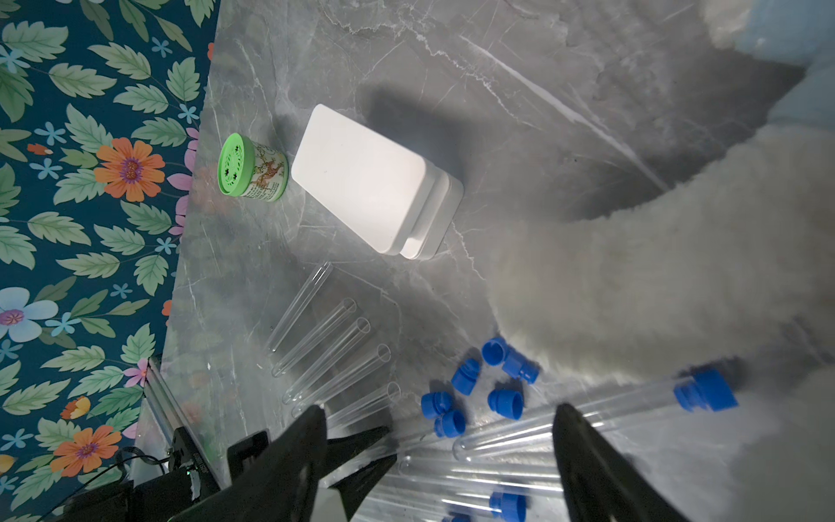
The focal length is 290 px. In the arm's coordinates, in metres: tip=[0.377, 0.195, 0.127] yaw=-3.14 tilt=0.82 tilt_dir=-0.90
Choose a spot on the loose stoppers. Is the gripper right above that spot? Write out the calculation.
Loose stoppers: at (505, 403)
Spot straight below the gripper: (526, 365)
Error right in the image ≈ -0.013 m
Error up in the image ≈ -0.022 m
Image right, in the arm's axes = (cos(yaw), sin(yaw)) = (cos(-3.14), sin(-3.14)) = (-1.000, -0.002)
Image up, in the arm's axes = (-sin(yaw), cos(yaw)) = (0.002, -1.000)
Move = error right * image right + error up * image up = -0.013 * (-1.000, -0.002) + (-0.022) * (0.002, -1.000) = (0.013, 0.022) m
Goal = tip + move = (0.377, 0.195) + (0.013, 0.022) = (0.390, 0.217) m
Distance to move = sqrt(0.013^2 + 0.022^2) = 0.026 m
Lined up (within 0.02 m)? 0.026 >= 0.02, so no
